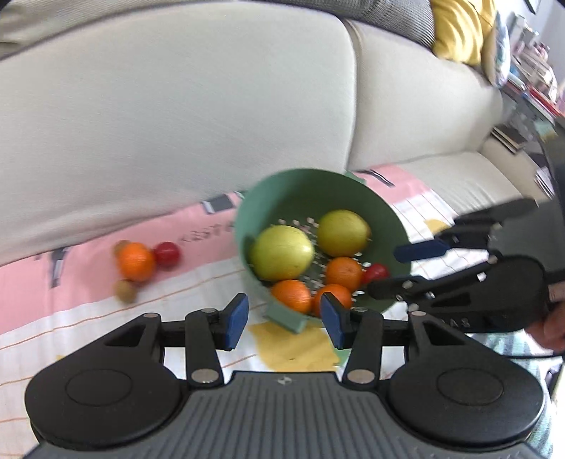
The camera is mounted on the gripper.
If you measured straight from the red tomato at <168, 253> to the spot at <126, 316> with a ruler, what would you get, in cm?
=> About 8.8 centimeters.
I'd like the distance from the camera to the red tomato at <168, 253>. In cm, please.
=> About 28.2 centimeters.
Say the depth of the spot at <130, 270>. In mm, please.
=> About 247 millimeters.
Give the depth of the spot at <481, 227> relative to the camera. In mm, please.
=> About 163 millimeters.
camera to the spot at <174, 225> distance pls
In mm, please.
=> About 343 millimeters.
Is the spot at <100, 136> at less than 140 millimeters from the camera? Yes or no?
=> No.
